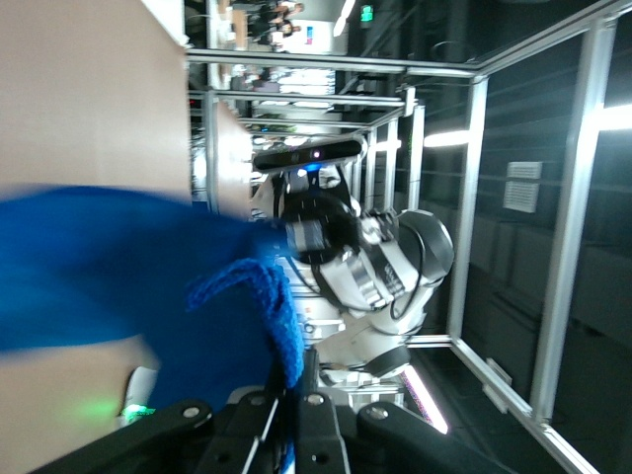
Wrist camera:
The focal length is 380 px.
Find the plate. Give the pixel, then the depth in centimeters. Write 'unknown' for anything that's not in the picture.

unknown

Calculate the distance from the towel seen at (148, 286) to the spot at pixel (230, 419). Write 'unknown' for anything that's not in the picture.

8.3 centimeters

